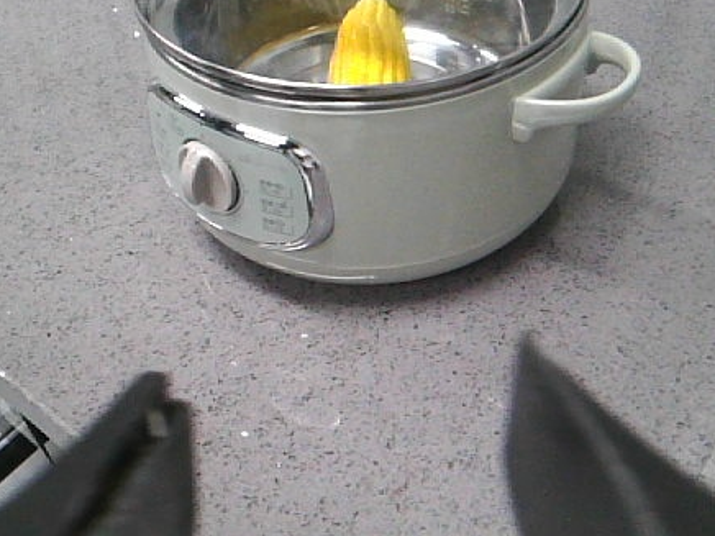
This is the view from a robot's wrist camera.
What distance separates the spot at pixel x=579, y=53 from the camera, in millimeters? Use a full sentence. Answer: Looking through the camera, the spot at pixel x=579, y=53 is about 390mm away.
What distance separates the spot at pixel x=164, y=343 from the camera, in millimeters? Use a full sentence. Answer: Looking through the camera, the spot at pixel x=164, y=343 is about 435mm away.
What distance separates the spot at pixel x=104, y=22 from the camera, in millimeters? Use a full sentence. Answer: Looking through the camera, the spot at pixel x=104, y=22 is about 671mm away.
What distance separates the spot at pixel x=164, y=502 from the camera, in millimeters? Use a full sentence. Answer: Looking through the camera, the spot at pixel x=164, y=502 is about 101mm away.
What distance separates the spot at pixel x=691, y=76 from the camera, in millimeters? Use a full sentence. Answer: Looking through the camera, the spot at pixel x=691, y=76 is about 581mm away.
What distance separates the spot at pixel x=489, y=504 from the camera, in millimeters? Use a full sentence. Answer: Looking through the camera, the spot at pixel x=489, y=504 is about 367mm away.
